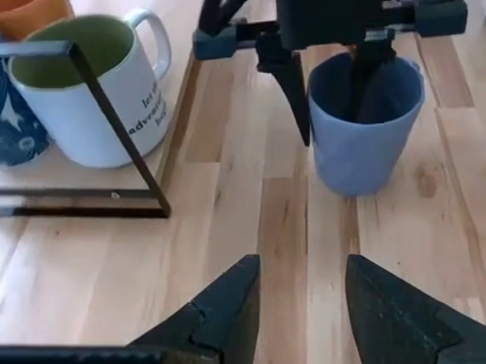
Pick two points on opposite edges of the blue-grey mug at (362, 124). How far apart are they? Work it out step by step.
True size ≈ 7.4 cm
Edges: (311, 124), (413, 124)
Apparent size = 413 − 311 = 102 px
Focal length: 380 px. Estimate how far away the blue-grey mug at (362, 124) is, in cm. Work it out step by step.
Distance from the camera = focal length × true size ÷ apparent size = 380 × 7.4 ÷ 102 = 27.6 cm
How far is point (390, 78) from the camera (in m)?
0.294
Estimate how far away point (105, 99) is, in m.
0.232
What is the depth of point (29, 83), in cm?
26.7
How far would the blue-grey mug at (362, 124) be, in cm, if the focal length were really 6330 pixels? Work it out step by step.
Distance from the camera = focal length × true size ÷ apparent size = 6330 × 7.4 ÷ 102 = 459.2 cm
